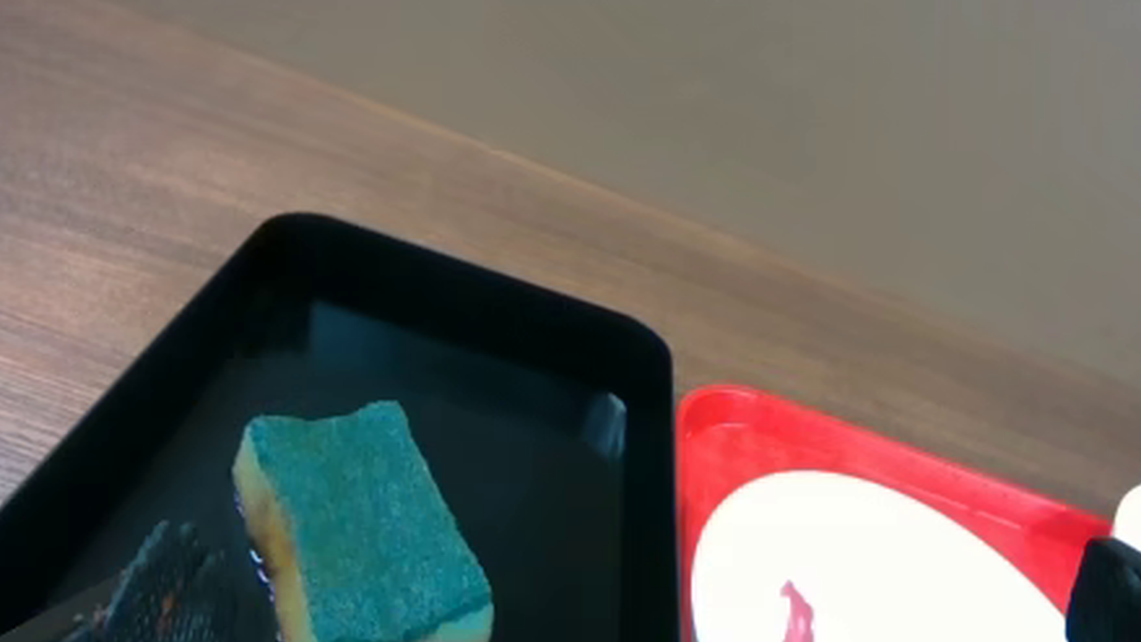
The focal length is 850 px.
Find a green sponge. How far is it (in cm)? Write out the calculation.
Pixel: (370, 562)
Edges: (267, 569), (452, 517)
Span in pixels = sqrt((452 - 267)**2 + (569 - 517)**2) = 192 px
Real span ~ 5.5 cm
Distance from the camera = focal length * real span / span in pixels = 850 * 5.5 / 192 = 24.3 cm
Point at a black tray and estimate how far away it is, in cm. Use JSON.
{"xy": [341, 321], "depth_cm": 38.0}
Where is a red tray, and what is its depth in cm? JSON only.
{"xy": [749, 437], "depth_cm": 42.2}
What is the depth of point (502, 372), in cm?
39.2
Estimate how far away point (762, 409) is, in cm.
42.9
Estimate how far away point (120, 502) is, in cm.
26.5
